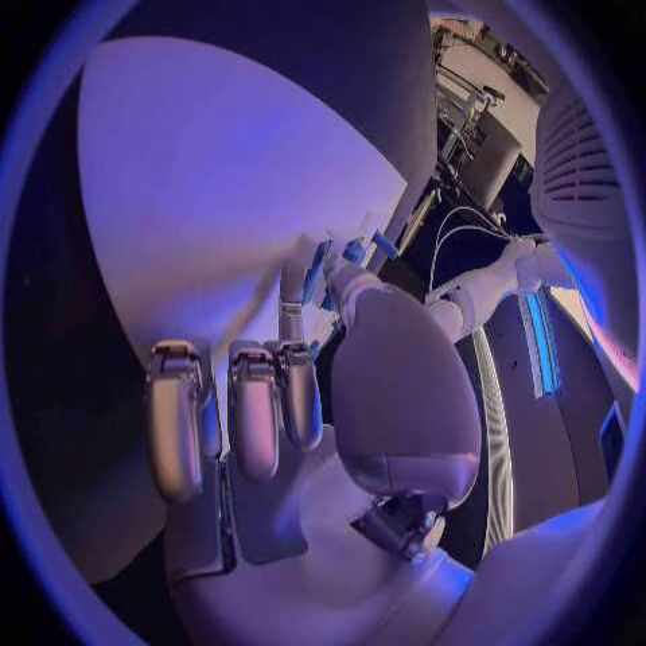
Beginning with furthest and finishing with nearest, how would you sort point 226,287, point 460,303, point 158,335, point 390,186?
point 460,303
point 390,186
point 226,287
point 158,335

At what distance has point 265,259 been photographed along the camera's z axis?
0.11 m

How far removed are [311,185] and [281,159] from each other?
0.03m

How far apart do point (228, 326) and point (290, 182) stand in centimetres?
8.1

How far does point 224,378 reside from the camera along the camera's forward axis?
138 millimetres

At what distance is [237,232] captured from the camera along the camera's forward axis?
78 millimetres

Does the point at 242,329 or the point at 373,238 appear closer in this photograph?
the point at 242,329

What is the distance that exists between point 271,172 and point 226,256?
3.9cm

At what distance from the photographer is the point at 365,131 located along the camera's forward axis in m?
0.11

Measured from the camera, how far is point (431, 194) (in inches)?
46.95

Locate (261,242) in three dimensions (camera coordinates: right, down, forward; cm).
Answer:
(-3.2, -3.6, 9.6)

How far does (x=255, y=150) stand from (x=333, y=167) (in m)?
0.07

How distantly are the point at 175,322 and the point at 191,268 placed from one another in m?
0.02

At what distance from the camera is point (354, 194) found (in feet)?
0.49

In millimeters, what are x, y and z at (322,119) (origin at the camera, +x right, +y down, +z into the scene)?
(2, -89, 74)

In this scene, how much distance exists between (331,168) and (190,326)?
11.7 cm

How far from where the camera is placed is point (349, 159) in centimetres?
11.4

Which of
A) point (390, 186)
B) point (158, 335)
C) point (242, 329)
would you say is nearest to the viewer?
point (158, 335)

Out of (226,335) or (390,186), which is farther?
(390,186)

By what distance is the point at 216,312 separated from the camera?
94 millimetres

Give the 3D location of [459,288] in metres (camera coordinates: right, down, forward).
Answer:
(0.328, -0.063, 0.343)

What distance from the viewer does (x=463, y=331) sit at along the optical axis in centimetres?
33.2

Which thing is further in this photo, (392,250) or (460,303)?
(460,303)
